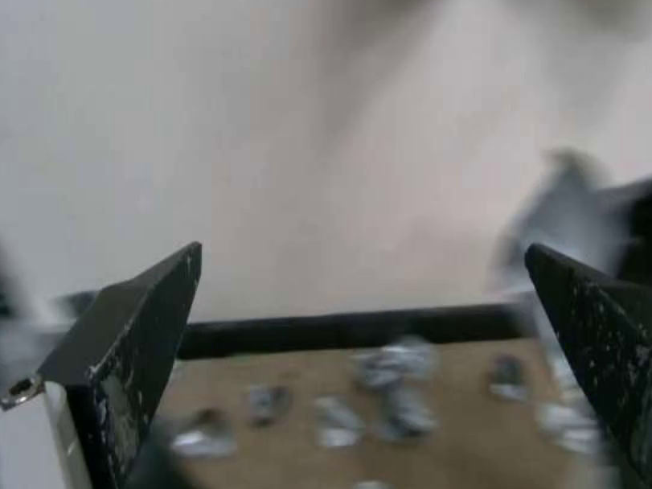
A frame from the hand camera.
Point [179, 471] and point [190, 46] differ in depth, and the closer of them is point [190, 46].
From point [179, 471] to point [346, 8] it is 16 inches.
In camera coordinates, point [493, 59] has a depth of 15 inches.
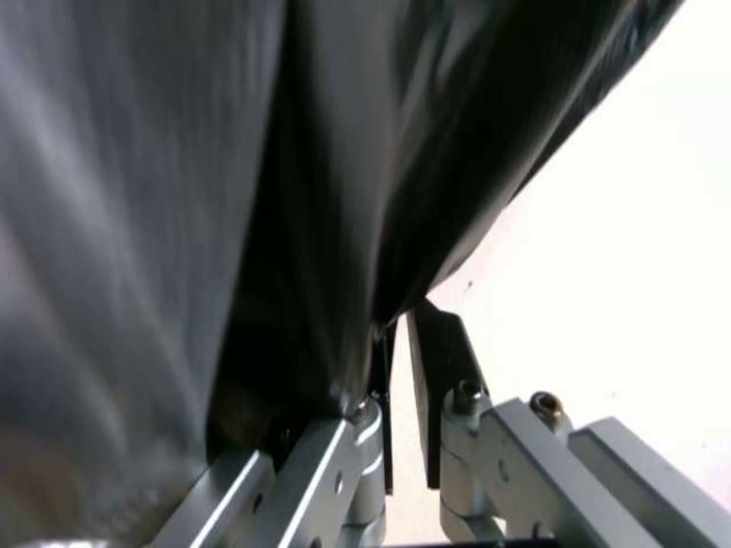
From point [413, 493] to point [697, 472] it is 10 inches.
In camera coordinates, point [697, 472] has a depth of 13 inches.
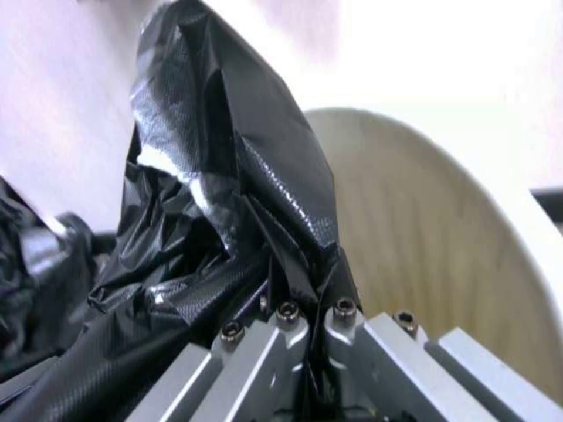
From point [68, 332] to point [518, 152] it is 31 inches.
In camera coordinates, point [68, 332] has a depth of 21 inches.
